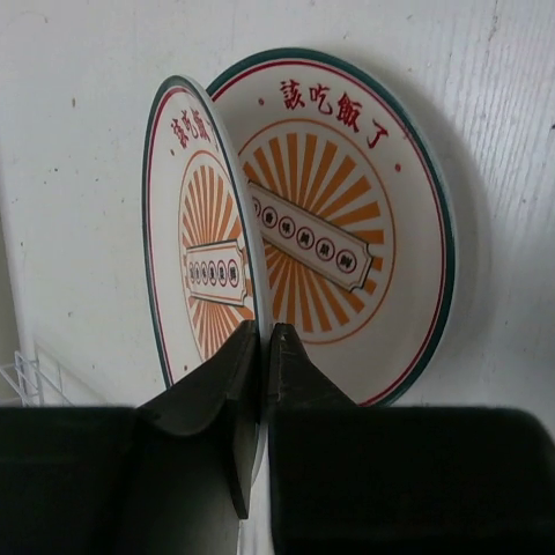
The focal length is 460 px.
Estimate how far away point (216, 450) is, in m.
0.06
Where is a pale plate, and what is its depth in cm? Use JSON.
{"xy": [345, 182], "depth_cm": 20.2}
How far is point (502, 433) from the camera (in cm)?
3.2
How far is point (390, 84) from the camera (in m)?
0.18
